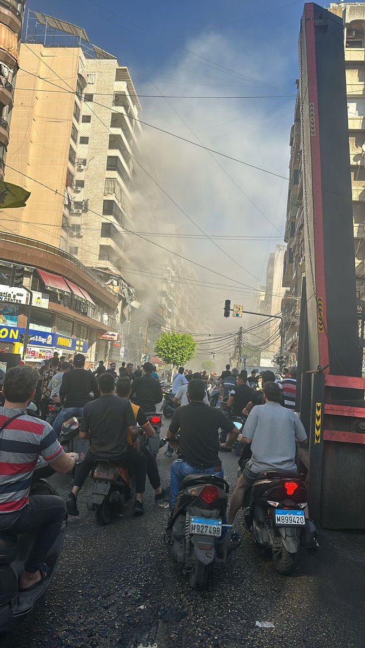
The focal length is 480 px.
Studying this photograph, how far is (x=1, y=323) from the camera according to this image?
81.9ft

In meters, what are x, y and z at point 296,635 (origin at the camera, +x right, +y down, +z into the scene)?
(0.69, 1.89, 2.88)

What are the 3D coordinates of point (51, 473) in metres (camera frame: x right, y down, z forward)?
(-0.87, 1.00, 3.18)

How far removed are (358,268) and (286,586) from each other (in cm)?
2819

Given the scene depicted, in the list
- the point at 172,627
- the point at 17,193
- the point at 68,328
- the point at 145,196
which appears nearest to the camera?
the point at 172,627

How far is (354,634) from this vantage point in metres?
2.91

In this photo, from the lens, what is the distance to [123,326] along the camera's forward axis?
186ft

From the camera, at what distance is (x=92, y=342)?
139 feet

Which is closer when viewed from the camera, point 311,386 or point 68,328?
point 311,386

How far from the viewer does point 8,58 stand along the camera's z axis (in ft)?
72.3

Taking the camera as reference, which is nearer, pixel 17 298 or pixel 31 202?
pixel 17 298

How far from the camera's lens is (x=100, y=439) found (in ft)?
15.9

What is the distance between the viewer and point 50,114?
45.5m

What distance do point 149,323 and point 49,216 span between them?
2662 cm

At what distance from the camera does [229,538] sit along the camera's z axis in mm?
3605

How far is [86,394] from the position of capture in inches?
274

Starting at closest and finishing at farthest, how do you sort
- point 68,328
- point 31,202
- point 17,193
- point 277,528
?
1. point 277,528
2. point 17,193
3. point 68,328
4. point 31,202

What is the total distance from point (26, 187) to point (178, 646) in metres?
45.9

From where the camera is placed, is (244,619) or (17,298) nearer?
(244,619)

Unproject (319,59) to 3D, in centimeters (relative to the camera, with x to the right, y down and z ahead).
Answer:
(177, -342, 614)

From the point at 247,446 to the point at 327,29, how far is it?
5.42 metres

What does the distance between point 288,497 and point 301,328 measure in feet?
9.85

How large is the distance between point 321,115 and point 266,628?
18.0ft
